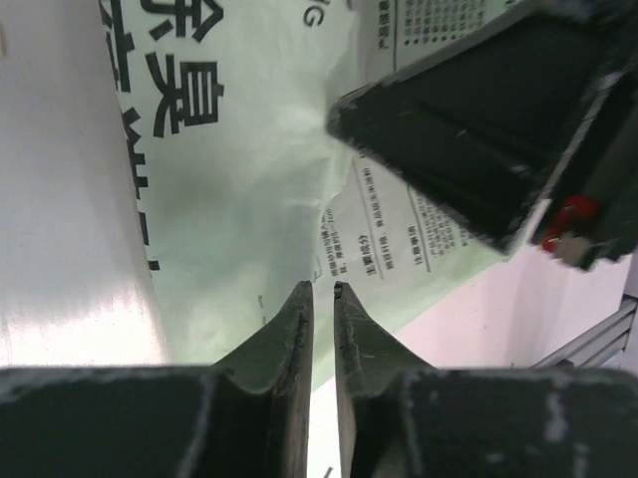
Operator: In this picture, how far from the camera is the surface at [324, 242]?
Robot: As far as I can tell, the surface at [324, 242] is 177 millimeters from the camera.
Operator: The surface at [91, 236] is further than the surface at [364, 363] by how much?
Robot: The surface at [91, 236] sits deeper in the scene than the surface at [364, 363], by 66 millimeters.
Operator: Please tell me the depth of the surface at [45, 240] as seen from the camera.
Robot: The depth at the surface at [45, 240] is 136 millimeters.
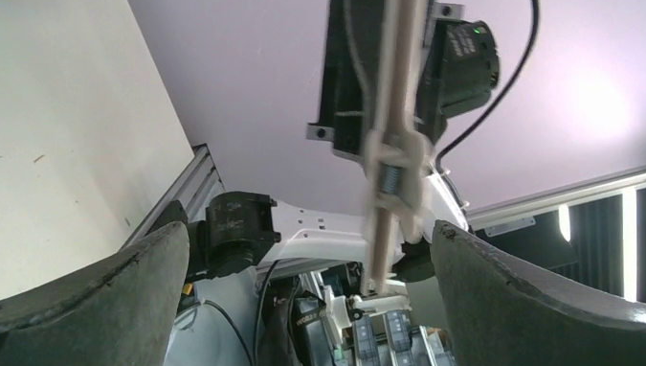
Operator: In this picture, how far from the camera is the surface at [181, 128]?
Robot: As far as I can tell, the surface at [181, 128] is 688 millimeters from the camera.
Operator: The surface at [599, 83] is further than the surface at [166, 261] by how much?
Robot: The surface at [599, 83] sits deeper in the scene than the surface at [166, 261], by 610 millimeters.
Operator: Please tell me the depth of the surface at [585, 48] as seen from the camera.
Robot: The depth at the surface at [585, 48] is 708 millimeters.
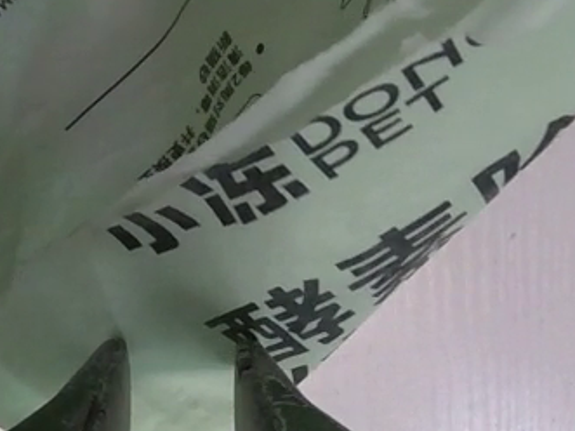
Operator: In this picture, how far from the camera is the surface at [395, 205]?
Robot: As far as I can tell, the surface at [395, 205] is 148 millimeters from the camera.
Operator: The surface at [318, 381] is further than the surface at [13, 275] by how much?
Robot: The surface at [318, 381] sits deeper in the scene than the surface at [13, 275], by 37 millimeters.
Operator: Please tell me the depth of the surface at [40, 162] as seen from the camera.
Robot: The depth at the surface at [40, 162] is 140 millimeters.
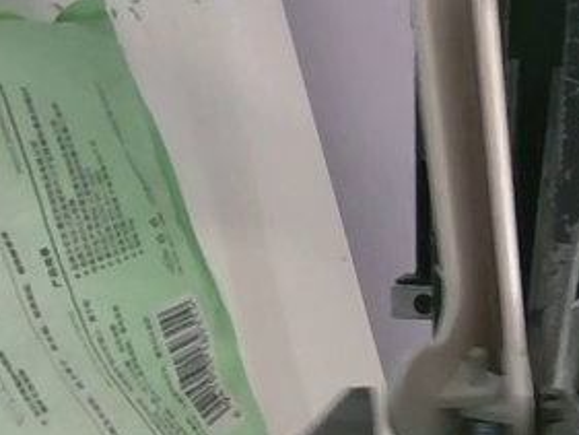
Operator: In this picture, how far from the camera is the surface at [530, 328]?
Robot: As far as I can tell, the surface at [530, 328] is 157 millimeters from the camera.
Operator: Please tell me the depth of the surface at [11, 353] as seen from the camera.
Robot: The depth at the surface at [11, 353] is 370 millimeters.
